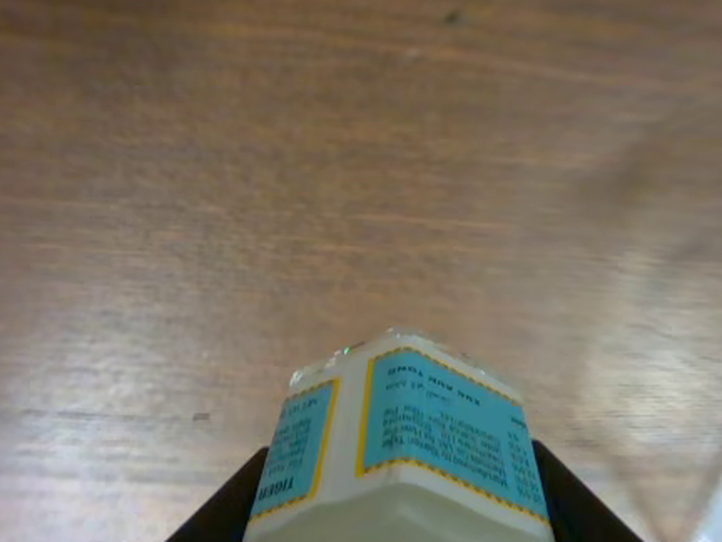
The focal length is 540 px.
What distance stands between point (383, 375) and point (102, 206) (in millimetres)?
135

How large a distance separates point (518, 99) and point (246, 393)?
0.14 metres

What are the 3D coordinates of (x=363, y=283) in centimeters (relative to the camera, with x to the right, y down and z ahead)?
(0.1, 0.4, 18.5)

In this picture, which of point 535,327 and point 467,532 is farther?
point 535,327

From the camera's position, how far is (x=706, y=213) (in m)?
0.17

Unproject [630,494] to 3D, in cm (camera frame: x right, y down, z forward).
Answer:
(11.7, 9.7, 22.4)

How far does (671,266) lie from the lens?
17.8 cm

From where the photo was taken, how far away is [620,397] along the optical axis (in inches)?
7.95

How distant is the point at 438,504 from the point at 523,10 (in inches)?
5.32

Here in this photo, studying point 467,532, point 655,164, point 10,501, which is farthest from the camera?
point 10,501

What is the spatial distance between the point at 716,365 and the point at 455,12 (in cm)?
15.9

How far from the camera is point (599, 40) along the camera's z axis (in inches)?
5.88

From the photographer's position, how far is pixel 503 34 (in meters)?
0.15

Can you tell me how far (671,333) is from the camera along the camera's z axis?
0.19m

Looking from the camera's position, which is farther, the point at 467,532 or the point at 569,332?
the point at 569,332

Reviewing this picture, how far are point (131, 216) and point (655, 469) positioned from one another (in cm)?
22.5

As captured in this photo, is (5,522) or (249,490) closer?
(249,490)

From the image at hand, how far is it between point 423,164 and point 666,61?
0.08 metres

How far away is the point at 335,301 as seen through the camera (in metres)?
0.19

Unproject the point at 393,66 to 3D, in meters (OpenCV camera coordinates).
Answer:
(0.010, -0.058, 0.155)

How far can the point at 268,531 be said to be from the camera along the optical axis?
0.220ft

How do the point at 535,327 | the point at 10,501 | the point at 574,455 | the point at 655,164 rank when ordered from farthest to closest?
the point at 10,501 > the point at 574,455 > the point at 535,327 > the point at 655,164

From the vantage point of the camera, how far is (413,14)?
14.9cm
